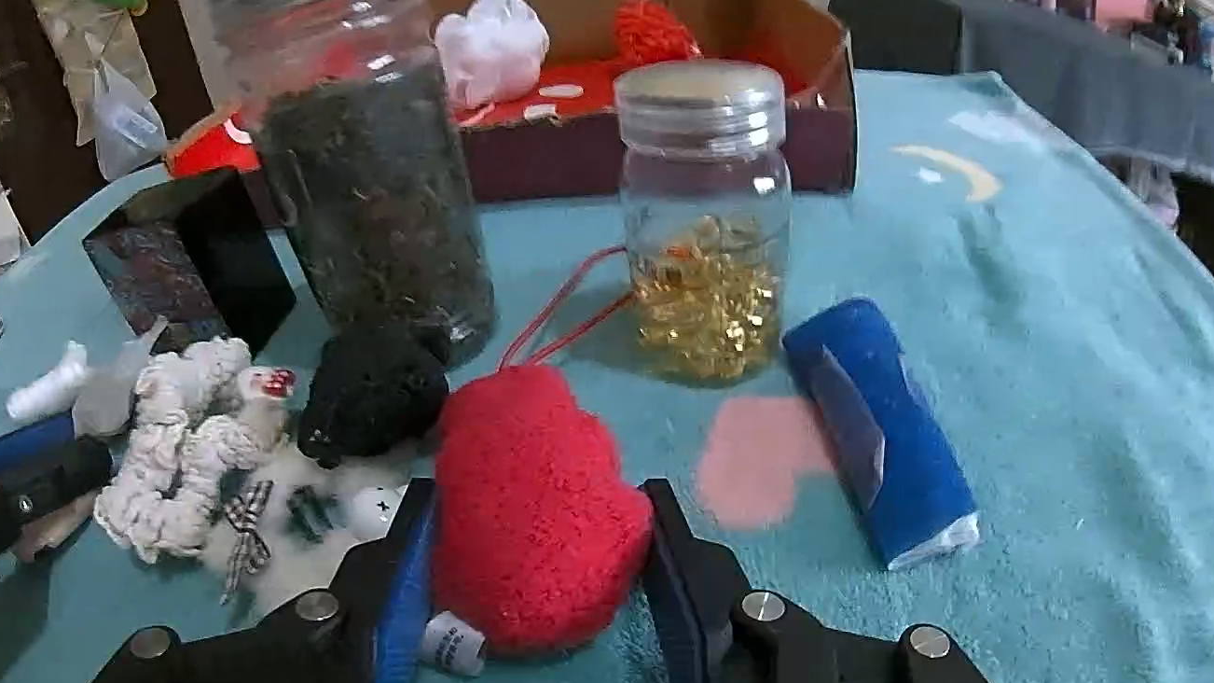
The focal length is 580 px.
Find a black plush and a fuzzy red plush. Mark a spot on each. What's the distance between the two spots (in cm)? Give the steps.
Black plush: pixel (377, 396), depth: about 13.0 cm
Fuzzy red plush: pixel (542, 530), depth: about 9.7 cm
Offset across the image: about 4.3 cm
Depth offset = 13.0 - 9.7 = 3.3 cm
Distance = sqrt(offset across the image^2 + depth offset^2) = sqrt(4.3^2 + 3.3^2) = 5.4 cm
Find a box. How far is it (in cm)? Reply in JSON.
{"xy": [185, 252], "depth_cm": 16.6}
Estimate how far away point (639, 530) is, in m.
0.100
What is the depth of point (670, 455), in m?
0.136
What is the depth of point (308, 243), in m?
0.147
